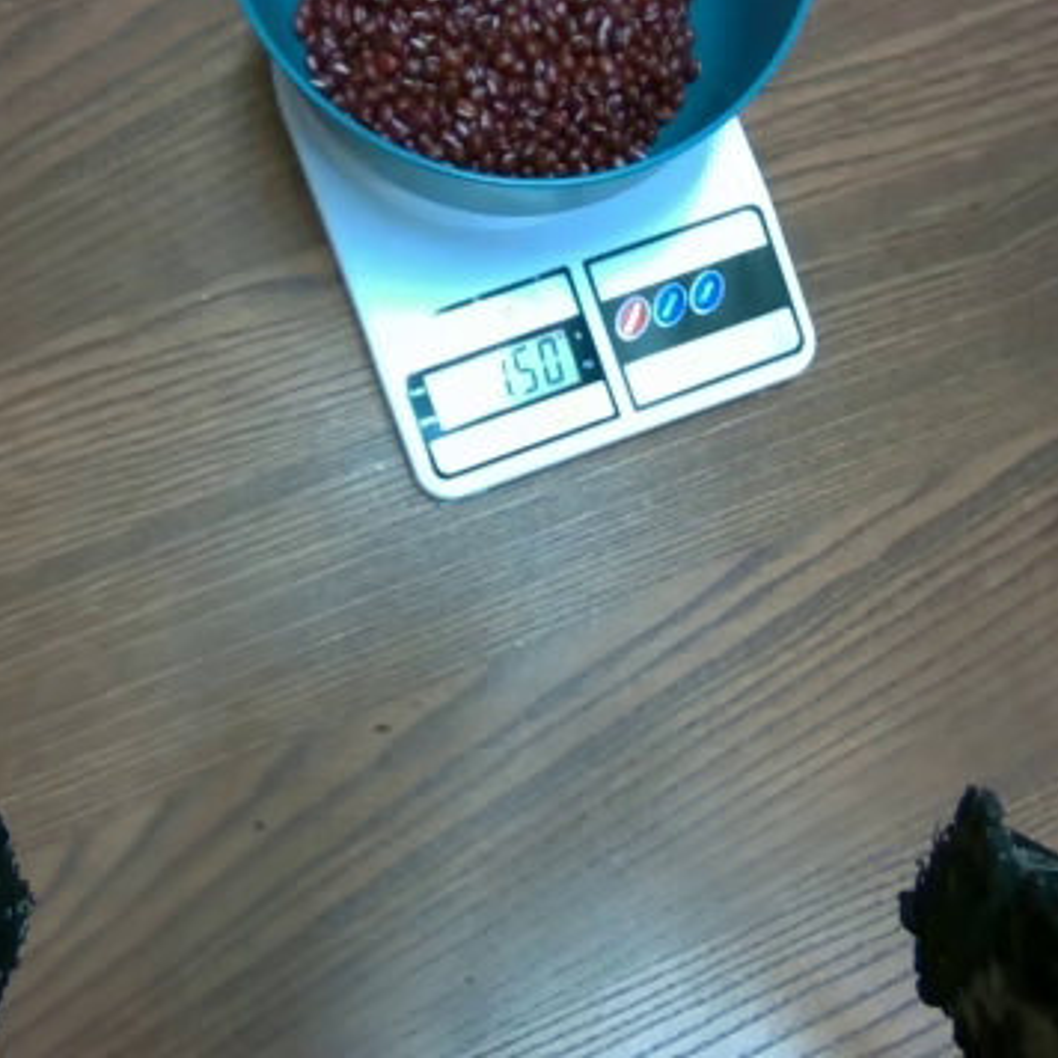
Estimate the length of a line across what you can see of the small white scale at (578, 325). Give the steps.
Actual size ≈ 15.1 cm
Opposite edges: (350, 294), (750, 149)
Apparent size = √((750 − 350)² + (294 − 149)²) = 425 px
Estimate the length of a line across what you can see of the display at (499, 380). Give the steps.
Actual size ≈ 5.2 cm
Opposite edges: (432, 403), (573, 355)
Apparent size = √((573 − 432)² + (403 − 355)²) = 149 px
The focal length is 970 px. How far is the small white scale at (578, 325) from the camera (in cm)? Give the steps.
Depth = focal length × actual size ÷ apparent size = 970 × 15.1 ÷ 425 = 34.5 cm
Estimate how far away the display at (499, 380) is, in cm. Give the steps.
Depth = focal length × actual size ÷ apparent size = 970 × 5.2 ÷ 149 = 33.9 cm
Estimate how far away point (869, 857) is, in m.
0.35
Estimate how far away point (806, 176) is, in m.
0.37
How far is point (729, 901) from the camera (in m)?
0.34
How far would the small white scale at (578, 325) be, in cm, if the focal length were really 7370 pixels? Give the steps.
Depth = focal length × actual size ÷ apparent size = 7370 × 15.1 ÷ 425 = 261.9 cm
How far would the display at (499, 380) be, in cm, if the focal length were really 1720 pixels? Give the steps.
Depth = focal length × actual size ÷ apparent size = 1720 × 5.2 ÷ 149 = 60.0 cm
